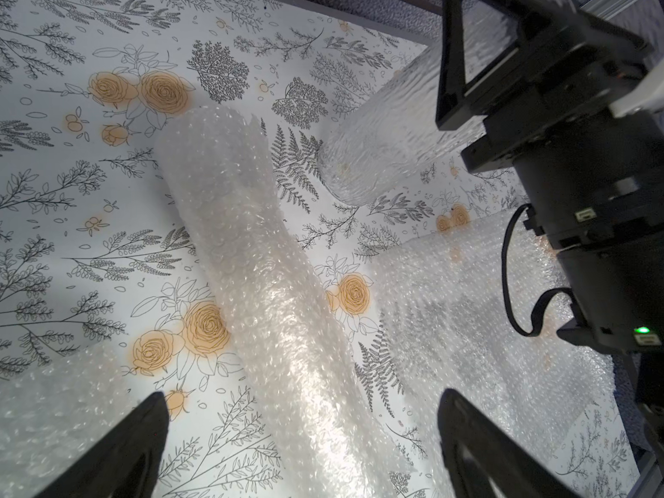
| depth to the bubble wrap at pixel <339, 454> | 19 centimetres. |
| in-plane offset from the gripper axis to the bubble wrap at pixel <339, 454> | 3 centimetres to the right; 12 centimetres down. |
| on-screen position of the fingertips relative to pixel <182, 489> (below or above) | Above. |
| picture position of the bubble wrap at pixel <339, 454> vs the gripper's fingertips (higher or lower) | Lower. |
